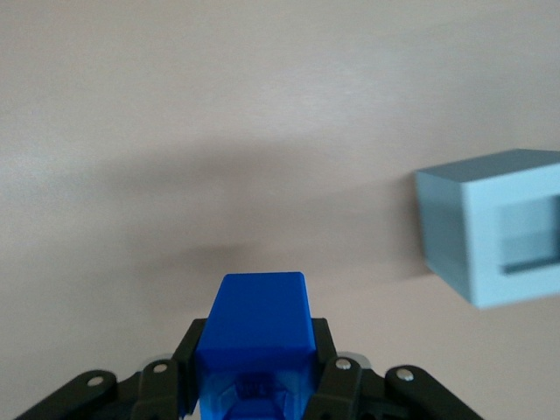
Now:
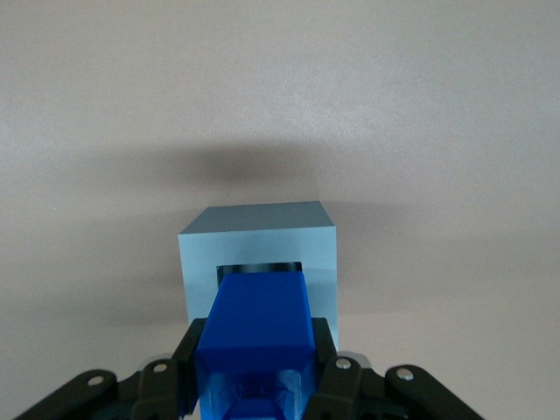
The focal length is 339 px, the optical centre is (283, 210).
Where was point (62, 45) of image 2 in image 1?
[277, 40]
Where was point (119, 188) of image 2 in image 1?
[332, 166]
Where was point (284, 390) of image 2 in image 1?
moved
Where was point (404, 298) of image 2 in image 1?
out of view
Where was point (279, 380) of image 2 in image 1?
moved
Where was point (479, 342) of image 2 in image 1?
out of view
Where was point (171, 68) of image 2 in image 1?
[376, 47]
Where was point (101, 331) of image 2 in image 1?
[317, 301]
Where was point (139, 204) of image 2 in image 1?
[350, 178]
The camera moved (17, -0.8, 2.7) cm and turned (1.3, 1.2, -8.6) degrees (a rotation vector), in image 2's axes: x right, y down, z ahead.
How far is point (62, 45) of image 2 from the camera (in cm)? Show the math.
Same point in image 1: (277, 40)
Lens distortion: small
Without the rotation = (277, 40) rotated by (-1.3, -1.2, 8.6) degrees = (295, 50)
Parallax in x = 295 − 62 = 233 px
Pixels from centre = 295 − 283 = 12 px
Depth = (focal length × move right − pixels from centre × move ahead) / parallax = (339 × 17 − 12 × 2.7) / 233 = (5763 − 32.4) / 233 = 5730.6 / 233 = 24.6 cm
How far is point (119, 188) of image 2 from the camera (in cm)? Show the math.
Same point in image 1: (332, 166)
Lens distortion: small
Without the rotation = (332, 166) rotated by (-1.3, -1.2, 8.6) degrees = (330, 181)
Parallax in x = 330 − 119 = 211 px
Pixels from centre = 330 − 283 = 47 px
Depth = (focal length × move right − pixels from centre × move ahead) / parallax = (339 × 17 − 47 × 2.7) / 211 = (5763 − 126.9) / 211 = 5636.1 / 211 = 26.7 cm
